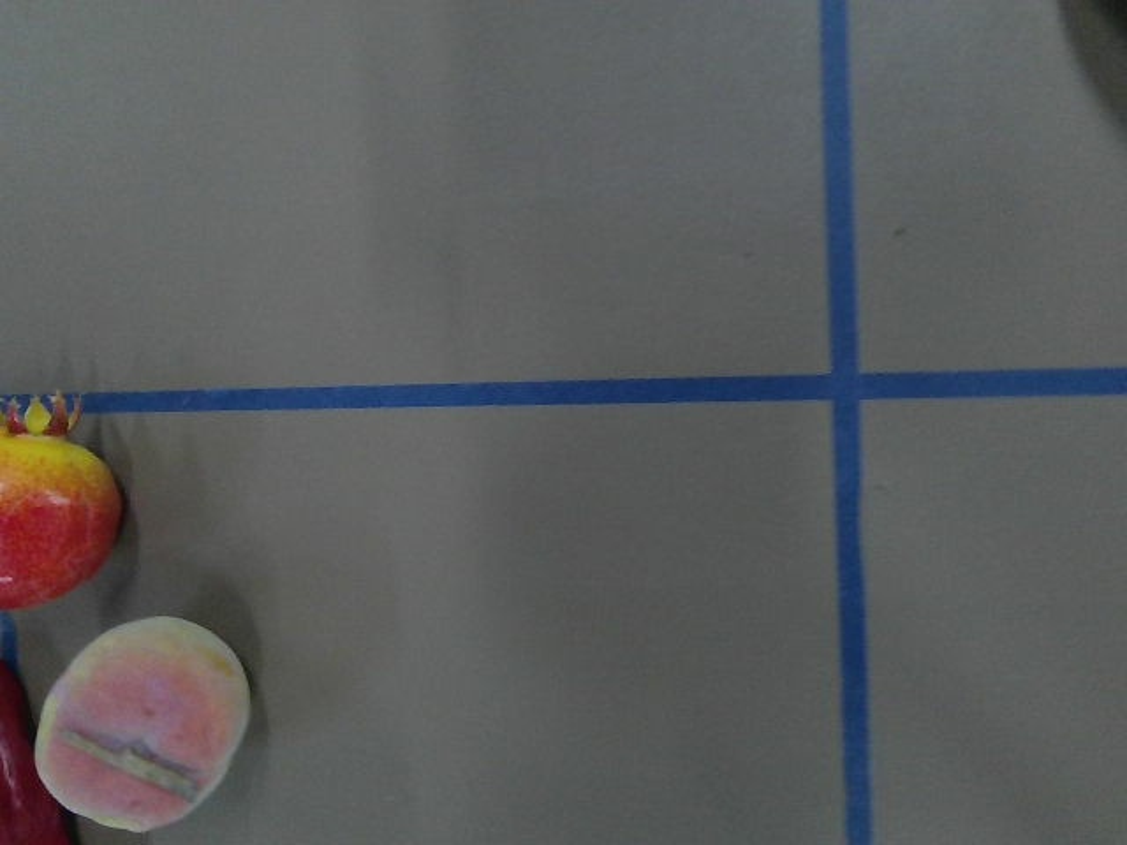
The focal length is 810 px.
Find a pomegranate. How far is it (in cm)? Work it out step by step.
Pixel: (55, 521)
Opposite edges: (62, 396), (62, 594)
Apparent size = 594 − 396 = 198 px
Real size ≈ 9.4 cm
Distance = focal length × real size / apparent size = 810 × 9.4 / 198 = 38.5 cm
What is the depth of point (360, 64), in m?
0.35
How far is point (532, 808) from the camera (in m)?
0.35
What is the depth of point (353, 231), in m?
0.36
